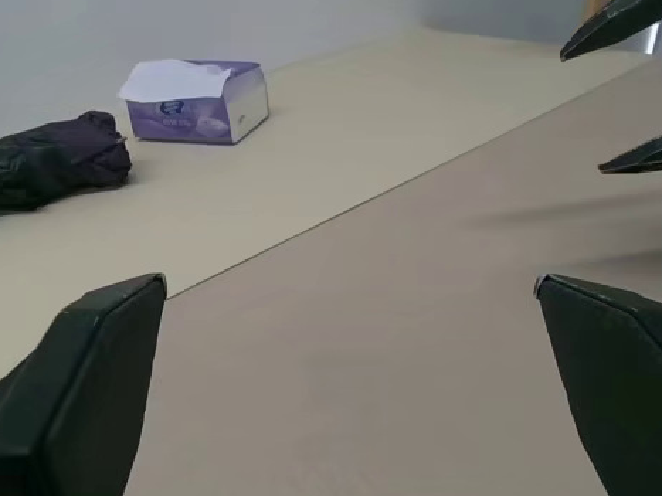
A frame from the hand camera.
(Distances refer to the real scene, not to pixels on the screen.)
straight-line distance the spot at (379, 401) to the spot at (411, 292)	83 mm.
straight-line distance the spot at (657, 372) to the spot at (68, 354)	74 mm.
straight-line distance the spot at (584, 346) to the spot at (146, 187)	435 mm.
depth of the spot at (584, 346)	91 mm.
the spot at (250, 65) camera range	579 mm.
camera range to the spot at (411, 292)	303 mm.
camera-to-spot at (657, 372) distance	72 mm.
